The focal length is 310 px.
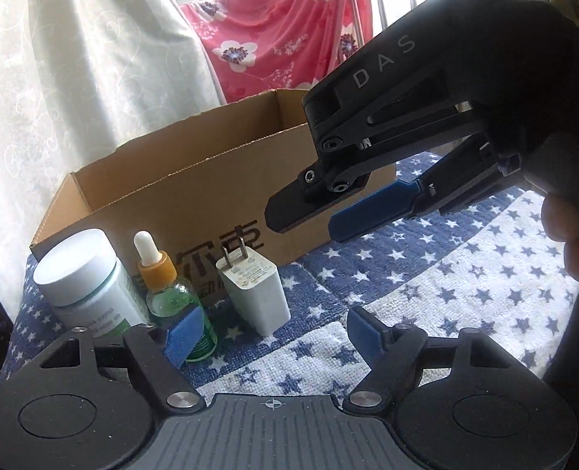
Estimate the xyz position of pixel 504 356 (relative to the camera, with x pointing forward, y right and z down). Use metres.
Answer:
(0.071, 0.064, 0.035)

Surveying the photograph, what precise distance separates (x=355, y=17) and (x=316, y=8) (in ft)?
0.566

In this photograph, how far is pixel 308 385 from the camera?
0.552 ft

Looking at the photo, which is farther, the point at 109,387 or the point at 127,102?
the point at 127,102

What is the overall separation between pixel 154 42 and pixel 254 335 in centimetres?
107.8

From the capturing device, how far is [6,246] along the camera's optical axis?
34.9cm

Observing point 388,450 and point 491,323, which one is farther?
point 491,323

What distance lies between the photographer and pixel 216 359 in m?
0.194

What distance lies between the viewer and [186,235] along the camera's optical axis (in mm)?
183

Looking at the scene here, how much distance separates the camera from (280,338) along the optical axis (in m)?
0.201

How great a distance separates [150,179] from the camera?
0.346m

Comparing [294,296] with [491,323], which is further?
[294,296]

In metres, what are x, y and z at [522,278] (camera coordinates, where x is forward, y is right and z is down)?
(0.192, 0.180, 0.031)

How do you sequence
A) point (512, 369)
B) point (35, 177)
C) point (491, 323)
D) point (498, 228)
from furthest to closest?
point (35, 177) > point (498, 228) > point (491, 323) > point (512, 369)

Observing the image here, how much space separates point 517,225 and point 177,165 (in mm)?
376

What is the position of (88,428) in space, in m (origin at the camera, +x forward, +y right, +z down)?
(0.046, -0.041, 0.040)

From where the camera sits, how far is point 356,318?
12.0 centimetres

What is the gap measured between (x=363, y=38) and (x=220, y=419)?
4.730 feet

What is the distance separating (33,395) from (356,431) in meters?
0.076

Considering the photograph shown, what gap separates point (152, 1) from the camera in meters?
0.785

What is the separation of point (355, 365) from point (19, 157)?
626 mm

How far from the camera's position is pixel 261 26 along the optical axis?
4.262ft

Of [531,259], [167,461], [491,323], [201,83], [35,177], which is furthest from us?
[201,83]
